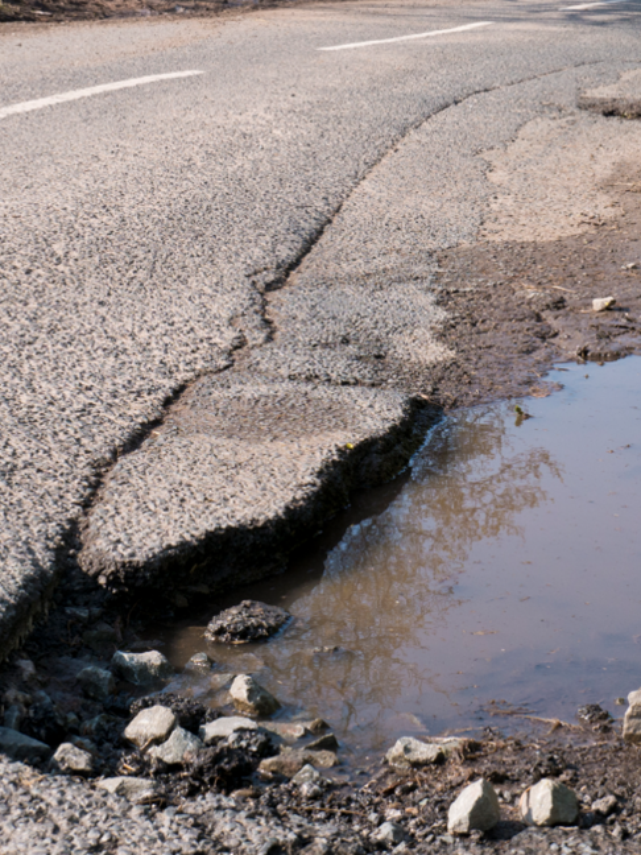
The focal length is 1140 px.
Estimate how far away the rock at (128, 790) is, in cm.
169.0
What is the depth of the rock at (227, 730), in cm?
187.5
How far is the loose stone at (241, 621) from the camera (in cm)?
222.7
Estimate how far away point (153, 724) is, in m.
1.843
